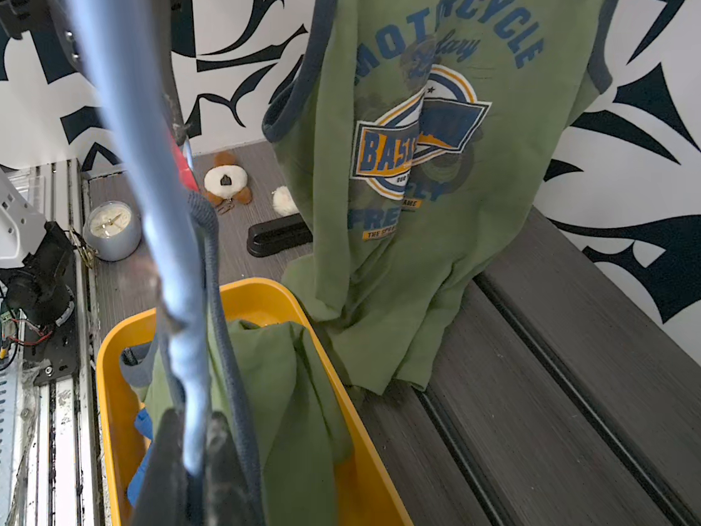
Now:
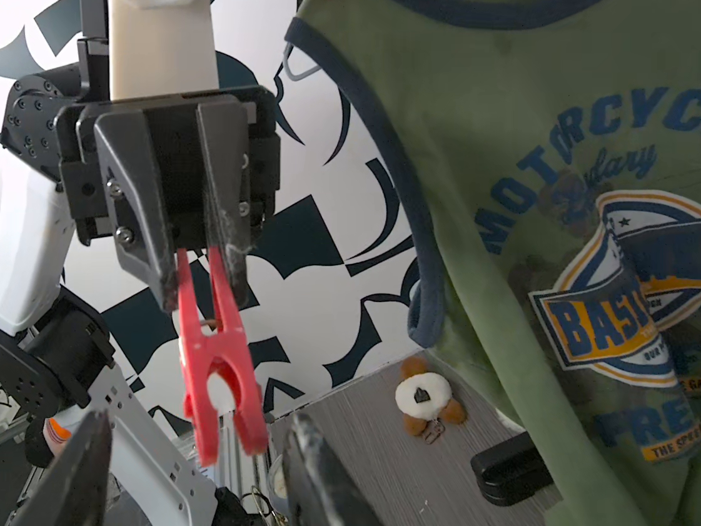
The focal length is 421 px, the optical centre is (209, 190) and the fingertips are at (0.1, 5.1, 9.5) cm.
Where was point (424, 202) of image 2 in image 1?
[332, 19]
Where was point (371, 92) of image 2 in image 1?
out of view
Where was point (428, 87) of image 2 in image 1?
out of view
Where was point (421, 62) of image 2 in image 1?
out of view
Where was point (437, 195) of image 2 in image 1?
[342, 17]
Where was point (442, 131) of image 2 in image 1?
out of view
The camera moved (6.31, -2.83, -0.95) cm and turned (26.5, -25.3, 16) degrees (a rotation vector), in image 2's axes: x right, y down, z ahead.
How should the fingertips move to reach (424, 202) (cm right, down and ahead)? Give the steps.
In image 1: (332, 19)
Lens distortion: small
With the camera's turn undone = (332, 19) rotated by (-26.5, 25.3, -16) degrees = (517, 150)
Disparity in x = 517 - 424 = 93 px
Pixels from centre = 517 - 209 = 308 px
Depth = (focal length * move right - pixels from centre * move ahead) / disparity = (421 * 6.31 - 308 * (-0.95)) / 93 = (2656.51 - (-292.6)) / 93 = 2949.11 / 93 = 31.7 cm
Right of the camera = (x - centre x) * depth / focal length = (424 - 209) * 31.7 / 421 = 16.2 cm
Down from the camera = (y - centre y) * depth / focal length = (202 - 190) * 31.7 / 421 = 0.9 cm
From the fingertips = (right, down, depth) - fingertips = (16.2, 0.9, 31.7) - (0.1, 5.1, 9.5) = (16.1, -4.2, 22.2) cm
Between the fingers? no
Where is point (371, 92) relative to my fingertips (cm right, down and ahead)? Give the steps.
In image 1: out of view, so can't triangulate
Depth by eye: about 29.4 cm
Right of the camera: about 11.4 cm
Down from the camera: about -6.4 cm
From the fingertips = (right, down, depth) - fingertips = (11.4, -6.4, 29.4) - (0.1, 5.1, 9.5) = (11.3, -11.5, 19.9) cm
Between the fingers? no
